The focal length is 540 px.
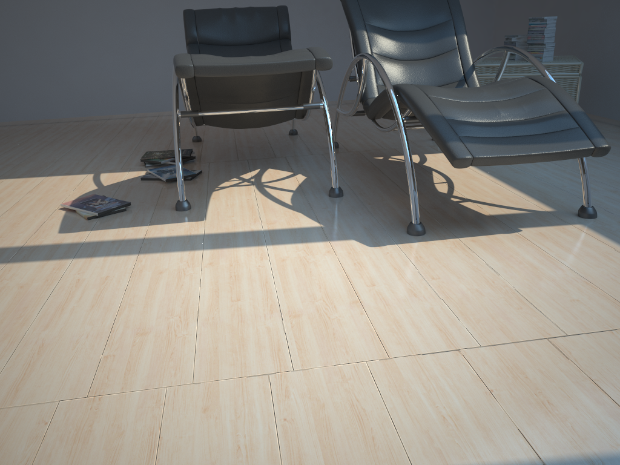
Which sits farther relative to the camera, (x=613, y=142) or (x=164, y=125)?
(x=164, y=125)

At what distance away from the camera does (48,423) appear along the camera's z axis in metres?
1.21

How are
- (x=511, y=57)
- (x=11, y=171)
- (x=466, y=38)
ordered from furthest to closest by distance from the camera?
(x=511, y=57) > (x=11, y=171) > (x=466, y=38)

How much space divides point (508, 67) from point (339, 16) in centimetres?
237

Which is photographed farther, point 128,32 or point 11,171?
point 128,32

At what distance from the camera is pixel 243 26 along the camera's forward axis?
12.2 feet

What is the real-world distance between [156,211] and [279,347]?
1401 millimetres

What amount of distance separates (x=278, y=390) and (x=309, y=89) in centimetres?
204

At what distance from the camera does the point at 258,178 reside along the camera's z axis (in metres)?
3.09

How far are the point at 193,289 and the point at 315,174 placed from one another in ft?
4.90

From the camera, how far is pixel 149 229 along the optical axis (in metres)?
2.37

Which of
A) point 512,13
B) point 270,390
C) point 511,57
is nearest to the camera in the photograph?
point 270,390

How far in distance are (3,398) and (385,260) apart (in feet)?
4.09

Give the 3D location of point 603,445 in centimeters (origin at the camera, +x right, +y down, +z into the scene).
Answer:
(59, 43, 108)

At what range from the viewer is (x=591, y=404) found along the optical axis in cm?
119

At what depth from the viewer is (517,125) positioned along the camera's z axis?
211 cm

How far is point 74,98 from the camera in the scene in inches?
212

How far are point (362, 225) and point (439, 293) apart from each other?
0.67m

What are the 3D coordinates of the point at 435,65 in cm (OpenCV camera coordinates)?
(73, -97, 311)

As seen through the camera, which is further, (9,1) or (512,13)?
(512,13)

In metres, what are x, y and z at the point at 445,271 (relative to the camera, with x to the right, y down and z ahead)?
(0.47, 0.13, 1.85)

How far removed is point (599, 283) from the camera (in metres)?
1.72

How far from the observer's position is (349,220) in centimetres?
237
